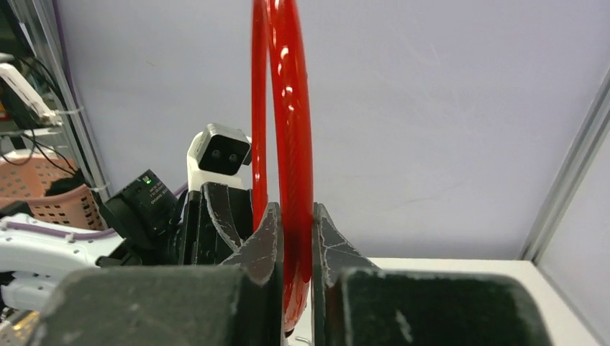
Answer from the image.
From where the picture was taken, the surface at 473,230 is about 0.747 m away.
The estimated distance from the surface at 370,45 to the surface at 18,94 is 1.144 m.
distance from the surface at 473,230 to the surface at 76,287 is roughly 0.845 m
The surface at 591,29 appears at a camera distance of 0.522 m.
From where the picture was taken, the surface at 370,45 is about 0.547 m away.
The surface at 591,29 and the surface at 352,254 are 0.695 m apart.
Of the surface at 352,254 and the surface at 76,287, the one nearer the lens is the surface at 76,287.
